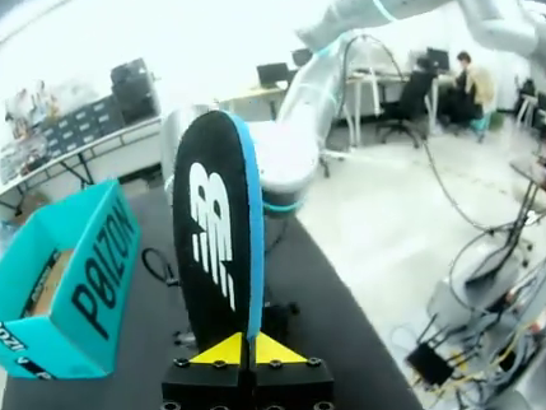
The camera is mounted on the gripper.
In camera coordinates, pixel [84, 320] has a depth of 291 millimeters.
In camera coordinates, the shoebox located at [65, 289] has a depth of 271 millimeters.
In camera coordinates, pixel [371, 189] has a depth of 2116 millimeters.
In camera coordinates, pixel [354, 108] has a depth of 2974 millimeters.
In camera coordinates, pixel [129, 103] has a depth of 2163 millimeters.
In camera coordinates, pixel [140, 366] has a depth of 318 millimeters.
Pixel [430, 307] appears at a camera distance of 921 millimeters.
